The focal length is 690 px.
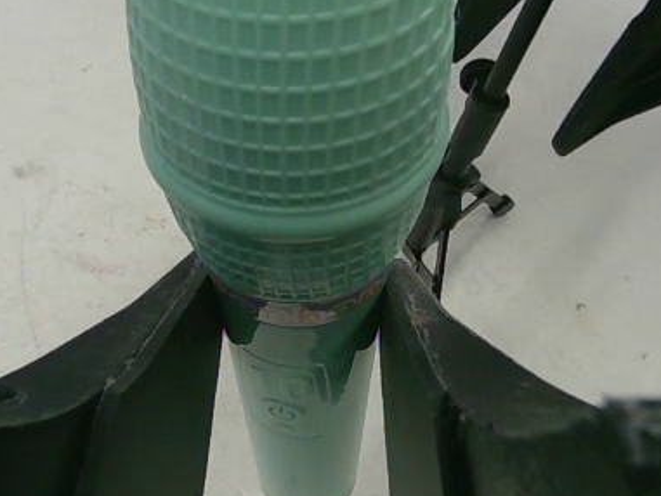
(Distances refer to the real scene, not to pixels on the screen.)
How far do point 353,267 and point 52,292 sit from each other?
0.36 m

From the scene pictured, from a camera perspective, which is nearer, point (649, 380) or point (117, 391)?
point (117, 391)

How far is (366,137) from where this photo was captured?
0.267ft

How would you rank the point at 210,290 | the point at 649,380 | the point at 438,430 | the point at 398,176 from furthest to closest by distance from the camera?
the point at 649,380
the point at 210,290
the point at 398,176
the point at 438,430

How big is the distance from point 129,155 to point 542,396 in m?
0.44

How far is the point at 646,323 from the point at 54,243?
39.6 cm

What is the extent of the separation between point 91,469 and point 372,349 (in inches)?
3.48

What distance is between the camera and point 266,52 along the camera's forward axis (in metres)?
0.07

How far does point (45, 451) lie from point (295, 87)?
4.3cm

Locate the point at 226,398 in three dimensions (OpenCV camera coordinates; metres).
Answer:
(-0.061, 0.087, 0.404)

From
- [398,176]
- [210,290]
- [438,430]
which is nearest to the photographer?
[438,430]

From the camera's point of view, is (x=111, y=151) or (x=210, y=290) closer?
(x=210, y=290)

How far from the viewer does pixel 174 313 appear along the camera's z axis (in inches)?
4.18

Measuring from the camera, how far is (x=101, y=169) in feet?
1.55

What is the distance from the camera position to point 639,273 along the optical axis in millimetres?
486

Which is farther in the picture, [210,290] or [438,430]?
[210,290]

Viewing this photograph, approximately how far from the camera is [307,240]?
9.2 centimetres

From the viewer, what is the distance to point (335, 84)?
75 millimetres

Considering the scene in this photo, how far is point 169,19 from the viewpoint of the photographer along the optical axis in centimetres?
7.3

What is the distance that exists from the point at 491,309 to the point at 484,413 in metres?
0.40

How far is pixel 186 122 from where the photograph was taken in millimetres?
82

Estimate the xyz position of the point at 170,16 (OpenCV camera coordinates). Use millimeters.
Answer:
(-17, -25, 72)

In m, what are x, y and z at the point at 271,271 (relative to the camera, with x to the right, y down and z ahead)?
(-0.009, 0.003, 0.103)
